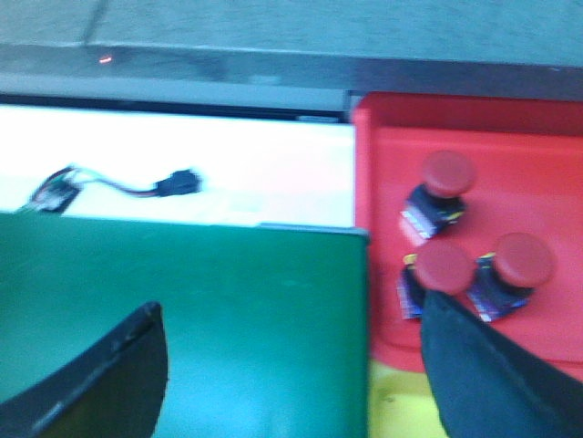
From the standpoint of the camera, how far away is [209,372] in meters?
0.272

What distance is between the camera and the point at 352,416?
0.258 m

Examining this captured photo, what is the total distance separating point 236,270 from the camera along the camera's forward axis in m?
0.303

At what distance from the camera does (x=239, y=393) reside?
26.6 cm

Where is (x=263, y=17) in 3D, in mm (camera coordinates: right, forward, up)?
(-21, 390, 164)

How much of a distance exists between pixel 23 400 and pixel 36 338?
9.82 inches

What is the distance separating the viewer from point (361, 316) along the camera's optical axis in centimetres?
28.6

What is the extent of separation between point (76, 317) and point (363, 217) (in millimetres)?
219

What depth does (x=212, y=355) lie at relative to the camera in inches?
10.90

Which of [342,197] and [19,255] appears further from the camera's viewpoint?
[342,197]

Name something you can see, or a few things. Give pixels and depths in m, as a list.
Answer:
- small wired sensor (119,189): 0.420 m

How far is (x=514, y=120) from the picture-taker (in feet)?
1.362

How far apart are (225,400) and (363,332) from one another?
0.301 feet

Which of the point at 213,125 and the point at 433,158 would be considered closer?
the point at 433,158

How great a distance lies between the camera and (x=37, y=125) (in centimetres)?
46.4

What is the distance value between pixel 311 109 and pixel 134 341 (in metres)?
0.387

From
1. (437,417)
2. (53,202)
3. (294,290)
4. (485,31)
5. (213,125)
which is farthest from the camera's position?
(213,125)

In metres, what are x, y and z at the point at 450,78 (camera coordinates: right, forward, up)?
(0.134, 0.372, 0.107)
